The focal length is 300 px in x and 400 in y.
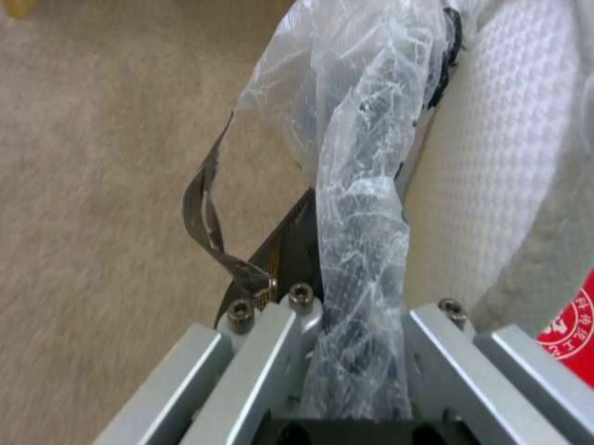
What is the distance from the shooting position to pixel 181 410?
68 mm

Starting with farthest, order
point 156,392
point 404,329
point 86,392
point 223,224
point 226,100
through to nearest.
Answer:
point 226,100
point 223,224
point 86,392
point 404,329
point 156,392

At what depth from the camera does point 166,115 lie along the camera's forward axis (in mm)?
598

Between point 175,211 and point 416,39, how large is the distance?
47.6cm

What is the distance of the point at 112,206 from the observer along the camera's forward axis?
48.4 centimetres

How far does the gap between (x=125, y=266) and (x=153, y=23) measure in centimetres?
47.6

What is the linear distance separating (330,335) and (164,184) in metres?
0.503

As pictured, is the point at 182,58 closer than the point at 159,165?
No

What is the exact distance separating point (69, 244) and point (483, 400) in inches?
20.86

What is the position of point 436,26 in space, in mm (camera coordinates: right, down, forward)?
(56, -60, 121)

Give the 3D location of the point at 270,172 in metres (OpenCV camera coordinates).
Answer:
(-0.054, -0.082, 0.626)

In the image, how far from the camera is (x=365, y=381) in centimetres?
9.7

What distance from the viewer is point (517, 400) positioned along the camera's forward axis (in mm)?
64

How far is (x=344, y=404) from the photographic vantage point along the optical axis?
95mm

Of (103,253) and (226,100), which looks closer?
(103,253)

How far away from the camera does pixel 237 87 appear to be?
27.58 inches

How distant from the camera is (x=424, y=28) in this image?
118 mm

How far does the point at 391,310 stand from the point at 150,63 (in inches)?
27.75

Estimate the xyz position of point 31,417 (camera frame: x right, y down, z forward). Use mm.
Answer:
(-310, 169, 348)

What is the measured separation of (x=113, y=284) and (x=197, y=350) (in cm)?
43.2

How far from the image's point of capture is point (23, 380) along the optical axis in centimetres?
36.0

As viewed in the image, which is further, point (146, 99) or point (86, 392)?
point (146, 99)

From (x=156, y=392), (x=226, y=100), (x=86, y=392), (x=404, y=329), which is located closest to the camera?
(x=156, y=392)
